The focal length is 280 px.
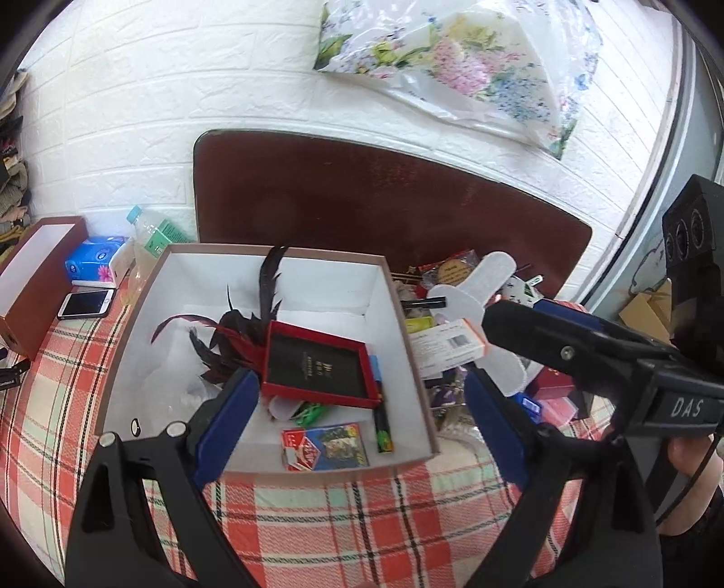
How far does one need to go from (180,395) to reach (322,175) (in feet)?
1.169

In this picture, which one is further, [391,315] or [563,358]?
[391,315]

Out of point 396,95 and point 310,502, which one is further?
point 396,95

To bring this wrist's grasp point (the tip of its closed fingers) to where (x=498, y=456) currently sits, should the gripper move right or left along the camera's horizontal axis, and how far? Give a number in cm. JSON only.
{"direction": "right", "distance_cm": 4.6}

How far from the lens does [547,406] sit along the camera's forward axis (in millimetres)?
334

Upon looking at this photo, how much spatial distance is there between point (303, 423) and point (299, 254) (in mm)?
206

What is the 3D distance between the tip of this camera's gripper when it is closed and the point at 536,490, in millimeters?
96

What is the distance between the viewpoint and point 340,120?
34.5 cm

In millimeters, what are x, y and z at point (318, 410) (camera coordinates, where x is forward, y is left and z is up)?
(290, 49, -129)

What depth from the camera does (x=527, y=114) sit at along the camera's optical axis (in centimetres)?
31.1

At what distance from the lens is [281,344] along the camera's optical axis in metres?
0.329

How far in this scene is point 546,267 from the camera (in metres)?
0.559

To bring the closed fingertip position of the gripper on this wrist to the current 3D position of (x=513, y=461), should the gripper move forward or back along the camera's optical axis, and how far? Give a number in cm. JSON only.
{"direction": "back", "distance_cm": 6.5}

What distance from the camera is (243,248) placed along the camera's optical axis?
328mm

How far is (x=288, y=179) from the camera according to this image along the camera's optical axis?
1.239 ft

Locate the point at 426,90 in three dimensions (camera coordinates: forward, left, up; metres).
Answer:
(0.308, -0.090, 0.290)

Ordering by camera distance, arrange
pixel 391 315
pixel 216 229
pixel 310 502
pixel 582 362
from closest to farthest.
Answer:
pixel 582 362
pixel 310 502
pixel 391 315
pixel 216 229

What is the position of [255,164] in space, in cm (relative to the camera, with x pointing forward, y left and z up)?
(35.3, 15.5, 19.1)

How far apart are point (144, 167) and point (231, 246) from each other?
24.4cm

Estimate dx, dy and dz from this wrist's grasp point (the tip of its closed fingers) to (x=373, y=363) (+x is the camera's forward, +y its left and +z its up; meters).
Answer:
(0.229, -0.016, -0.056)

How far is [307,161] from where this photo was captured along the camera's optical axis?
36.3 cm

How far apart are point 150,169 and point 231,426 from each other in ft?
1.507

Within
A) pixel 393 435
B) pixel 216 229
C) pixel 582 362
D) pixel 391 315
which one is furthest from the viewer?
pixel 216 229

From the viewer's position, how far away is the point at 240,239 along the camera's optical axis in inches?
16.98

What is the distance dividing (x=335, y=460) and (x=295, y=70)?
0.490m

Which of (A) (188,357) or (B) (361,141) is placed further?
(B) (361,141)

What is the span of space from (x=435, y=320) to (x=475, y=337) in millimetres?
88
